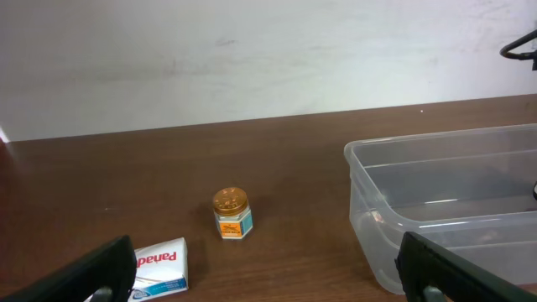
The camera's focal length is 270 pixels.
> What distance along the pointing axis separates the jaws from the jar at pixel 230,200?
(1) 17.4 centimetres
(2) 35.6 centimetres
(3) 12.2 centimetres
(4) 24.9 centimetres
(1) 17.4 centimetres
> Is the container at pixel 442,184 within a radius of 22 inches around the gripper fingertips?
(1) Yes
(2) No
(1) Yes
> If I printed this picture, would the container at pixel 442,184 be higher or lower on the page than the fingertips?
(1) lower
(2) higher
(2) higher
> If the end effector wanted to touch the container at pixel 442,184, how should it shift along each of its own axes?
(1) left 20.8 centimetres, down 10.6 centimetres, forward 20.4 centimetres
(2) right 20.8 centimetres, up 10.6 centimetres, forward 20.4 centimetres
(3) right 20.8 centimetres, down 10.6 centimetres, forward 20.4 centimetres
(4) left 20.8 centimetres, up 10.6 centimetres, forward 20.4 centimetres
(3) right 20.8 centimetres, down 10.6 centimetres, forward 20.4 centimetres
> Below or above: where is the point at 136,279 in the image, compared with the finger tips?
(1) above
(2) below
(2) below
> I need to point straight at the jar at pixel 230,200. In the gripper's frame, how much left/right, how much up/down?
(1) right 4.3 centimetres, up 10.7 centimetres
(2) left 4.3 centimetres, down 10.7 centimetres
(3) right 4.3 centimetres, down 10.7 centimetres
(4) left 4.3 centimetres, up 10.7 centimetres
(2) left 4.3 centimetres, down 10.7 centimetres
